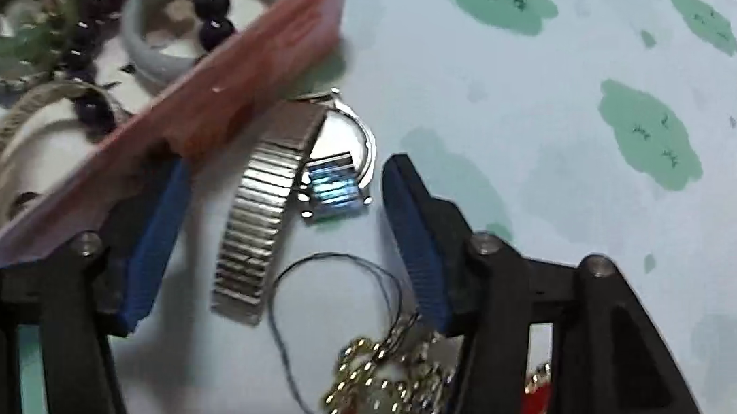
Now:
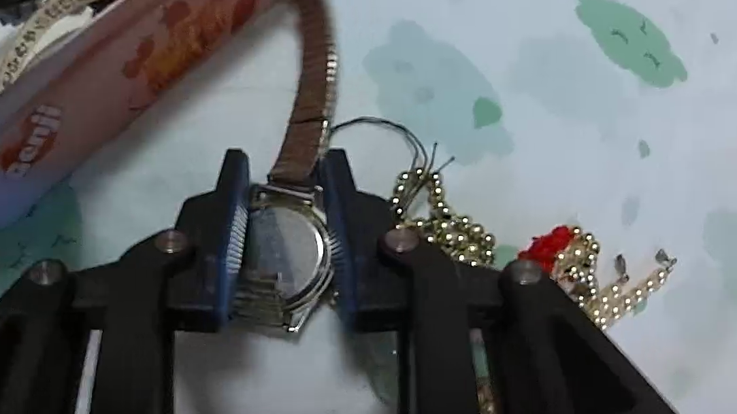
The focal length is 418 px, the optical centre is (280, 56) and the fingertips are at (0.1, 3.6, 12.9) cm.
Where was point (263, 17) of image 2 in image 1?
[260, 120]
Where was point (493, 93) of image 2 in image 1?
[506, 214]
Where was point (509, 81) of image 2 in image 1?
[524, 198]
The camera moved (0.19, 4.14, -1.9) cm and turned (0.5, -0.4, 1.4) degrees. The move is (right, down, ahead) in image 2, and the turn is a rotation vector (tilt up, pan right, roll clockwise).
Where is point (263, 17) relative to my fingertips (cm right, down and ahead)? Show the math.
In image 1: (260, 120)
Lens distortion: small
With the camera's turn undone = (260, 120) rotated by (-0.5, 0.4, -1.4) degrees = (265, 124)
Shift in y = 124 - 17 = 107 px
Pixels from centre = 124 - 56 = 68 px
Depth = (focal length * move down - pixels from centre * move ahead) / shift = (418 * 4.14 - 68 * (-1.9)) / 107 = (1730.52 - (-129.2)) / 107 = 1859.72 / 107 = 17.4 cm
Right of the camera = (x - centre x) * depth / focal length = (263 - 280) * 17.4 / 418 = -0.7 cm
Down from the camera = (y - centre y) * depth / focal length = (17 - 56) * 17.4 / 418 = -1.6 cm
Offset = (right, down, depth) - fingertips = (-0.7, -1.6, 17.4) - (0.1, 3.6, 12.9) = (-0.8, -5.2, 4.5) cm
Is that point where the fingertips would close? no
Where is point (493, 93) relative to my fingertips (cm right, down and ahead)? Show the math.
In image 1: (506, 214)
Lens distortion: too large to triangulate
Depth by eye: about 14.3 cm
Right of the camera: about 8.1 cm
Down from the camera: about 1.4 cm
Offset = (right, down, depth) - fingertips = (8.1, 1.4, 14.3) - (0.1, 3.6, 12.9) = (8.0, -2.2, 1.4) cm
Is that point where the fingertips would close? no
